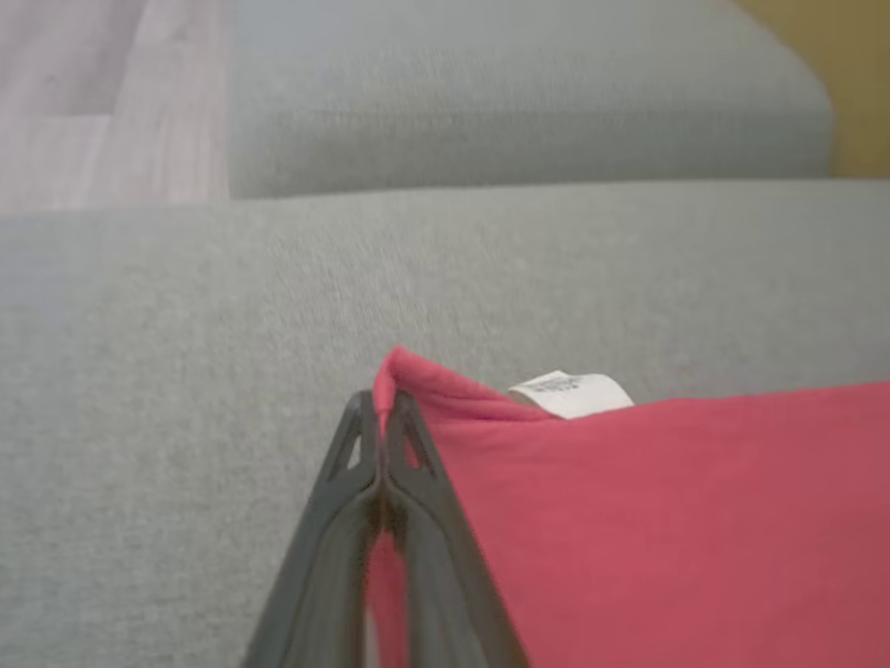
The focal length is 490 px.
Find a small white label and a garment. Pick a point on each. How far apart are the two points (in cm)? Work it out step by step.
Small white label: at (568, 394), depth: about 16.3 cm
Garment: at (750, 547), depth: about 13.4 cm
Offset in the image plane: about 5.9 cm
Depth offset = 16.3 - 13.4 = 2.9 cm
Total distance = sqrt(offset in the image plane^2 + depth offset^2) = sqrt(5.9^2 + 2.9^2) = 6.6 cm
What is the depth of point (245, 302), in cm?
18.9
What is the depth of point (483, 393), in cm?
15.3
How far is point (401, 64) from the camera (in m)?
0.359
